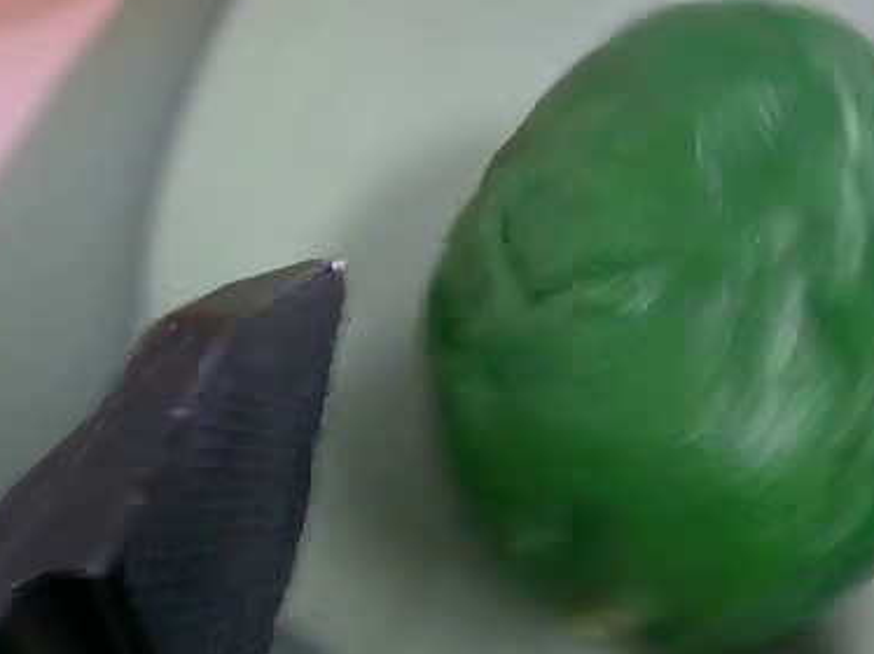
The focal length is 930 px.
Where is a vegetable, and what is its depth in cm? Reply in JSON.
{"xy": [713, 311], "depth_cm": 7.5}
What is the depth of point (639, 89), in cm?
8.6
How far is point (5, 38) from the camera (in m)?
0.155
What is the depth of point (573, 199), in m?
0.080
